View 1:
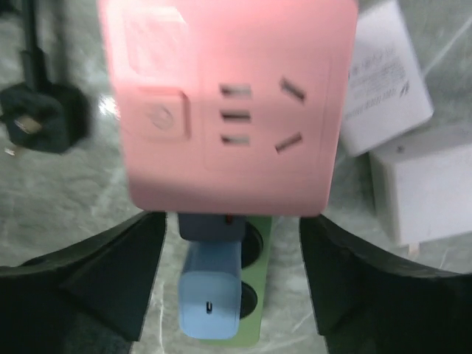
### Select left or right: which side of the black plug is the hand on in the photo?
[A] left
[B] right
B

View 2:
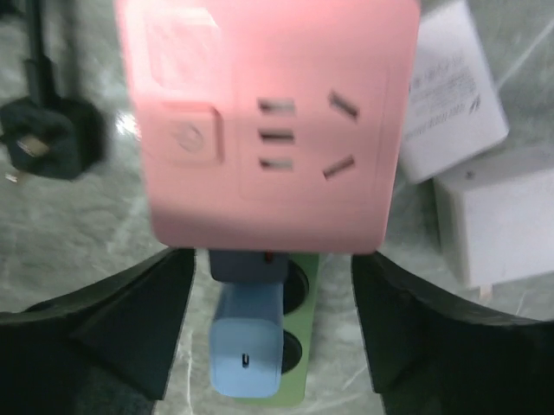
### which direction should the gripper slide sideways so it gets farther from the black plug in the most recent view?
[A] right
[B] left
A

